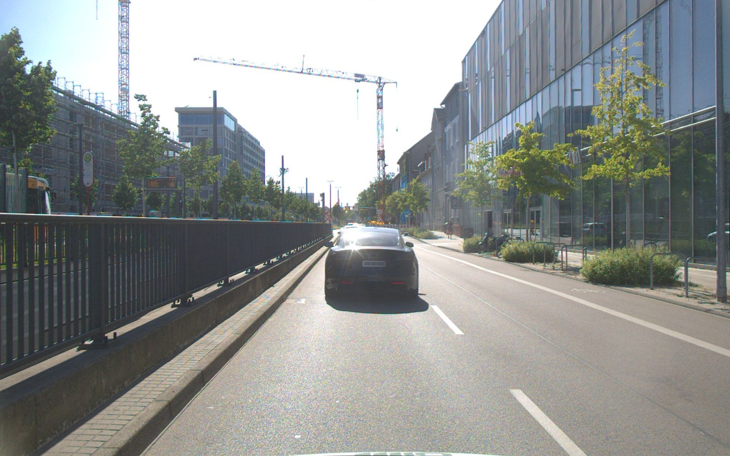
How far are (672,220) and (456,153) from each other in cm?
4547

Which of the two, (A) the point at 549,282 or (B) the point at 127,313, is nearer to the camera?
(B) the point at 127,313

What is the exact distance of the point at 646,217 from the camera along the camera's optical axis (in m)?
24.0

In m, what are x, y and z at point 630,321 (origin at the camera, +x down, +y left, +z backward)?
(1.53, -4.30, -10.16)

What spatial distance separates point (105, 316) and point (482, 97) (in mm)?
51812

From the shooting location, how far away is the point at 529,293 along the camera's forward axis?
1390 cm

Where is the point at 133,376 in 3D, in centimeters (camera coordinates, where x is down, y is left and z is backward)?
(119, 195, -504)

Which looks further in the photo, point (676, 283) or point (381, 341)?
point (676, 283)

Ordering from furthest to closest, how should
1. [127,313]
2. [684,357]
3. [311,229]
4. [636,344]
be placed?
[311,229]
[636,344]
[684,357]
[127,313]

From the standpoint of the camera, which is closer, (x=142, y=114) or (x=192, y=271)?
(x=192, y=271)

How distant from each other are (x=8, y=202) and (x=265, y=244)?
9316mm

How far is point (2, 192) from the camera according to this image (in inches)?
706

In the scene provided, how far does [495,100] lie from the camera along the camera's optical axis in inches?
1934

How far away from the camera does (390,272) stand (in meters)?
11.8

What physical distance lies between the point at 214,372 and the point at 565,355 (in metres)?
4.09

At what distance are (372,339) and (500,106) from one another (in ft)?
137

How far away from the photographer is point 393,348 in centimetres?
770

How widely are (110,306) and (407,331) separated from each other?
4719mm

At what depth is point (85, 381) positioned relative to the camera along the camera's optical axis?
4.16 meters

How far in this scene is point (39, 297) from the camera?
13.0ft

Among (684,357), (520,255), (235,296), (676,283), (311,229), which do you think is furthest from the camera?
(311,229)

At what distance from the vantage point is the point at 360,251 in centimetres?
1181

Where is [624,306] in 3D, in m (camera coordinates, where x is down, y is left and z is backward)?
(1.50, -4.84, -11.74)
